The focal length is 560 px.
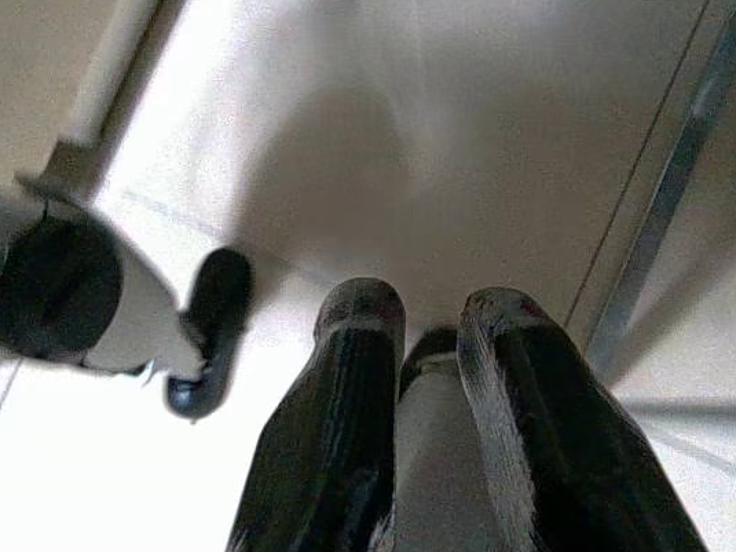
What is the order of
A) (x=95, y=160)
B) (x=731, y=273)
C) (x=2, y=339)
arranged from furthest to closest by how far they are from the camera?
(x=95, y=160), (x=731, y=273), (x=2, y=339)

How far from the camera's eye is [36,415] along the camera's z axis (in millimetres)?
651

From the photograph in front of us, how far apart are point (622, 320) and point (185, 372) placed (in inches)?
17.08

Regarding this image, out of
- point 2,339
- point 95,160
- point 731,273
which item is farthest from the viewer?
point 95,160

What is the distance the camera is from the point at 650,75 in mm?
561

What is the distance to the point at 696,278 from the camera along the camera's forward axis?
1.778ft

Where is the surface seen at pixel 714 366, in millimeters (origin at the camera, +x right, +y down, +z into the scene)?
(348, 91, 548)

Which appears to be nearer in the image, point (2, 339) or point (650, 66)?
point (2, 339)

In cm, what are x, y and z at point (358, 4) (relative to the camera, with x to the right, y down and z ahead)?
(-1.1, -30.8, 61.9)

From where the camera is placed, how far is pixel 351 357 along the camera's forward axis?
2.76 inches

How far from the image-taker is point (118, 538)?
0.63m

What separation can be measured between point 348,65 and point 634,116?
31.2 cm

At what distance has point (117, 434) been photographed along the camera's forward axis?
2.097ft

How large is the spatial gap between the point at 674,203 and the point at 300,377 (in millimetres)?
581

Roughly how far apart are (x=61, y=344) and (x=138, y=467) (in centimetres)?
38.3

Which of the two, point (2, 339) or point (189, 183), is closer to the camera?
point (2, 339)

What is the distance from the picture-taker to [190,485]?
624mm

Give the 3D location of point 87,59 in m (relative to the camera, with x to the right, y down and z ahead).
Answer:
(-0.274, -0.211, 0.544)

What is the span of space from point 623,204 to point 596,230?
3.9cm

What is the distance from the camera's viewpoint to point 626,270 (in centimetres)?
55.3

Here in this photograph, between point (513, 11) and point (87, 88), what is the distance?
457 millimetres

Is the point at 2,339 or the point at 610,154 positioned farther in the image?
the point at 610,154

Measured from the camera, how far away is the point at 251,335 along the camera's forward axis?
0.63 meters
